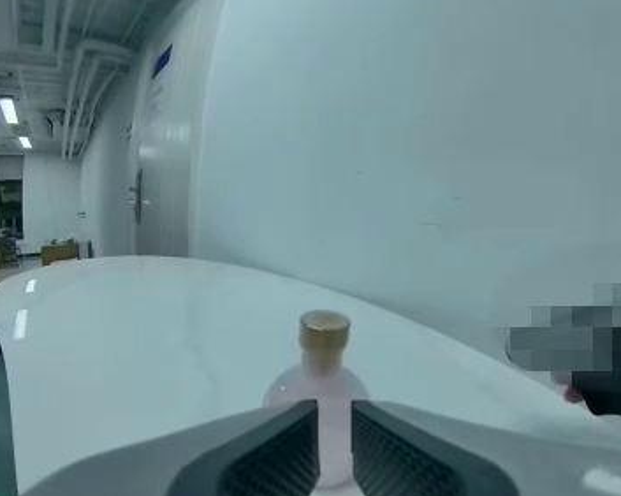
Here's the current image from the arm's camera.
Q1. Depth estimate for the tan stopper at (324, 331), please. In mm, please. Roughly is fine. Format: JSON
A1. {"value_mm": 128}

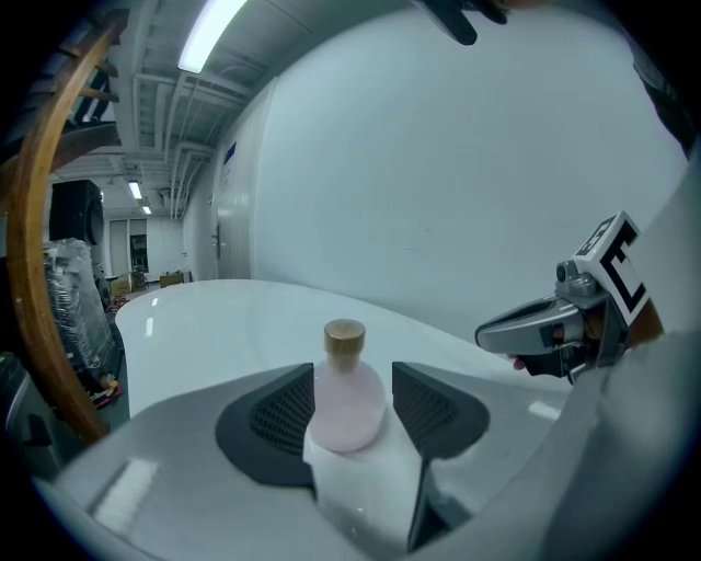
Q2. Depth estimate for point (321, 199), please. In mm, please. Roughly is fine. Format: JSON
A2. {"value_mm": 528}

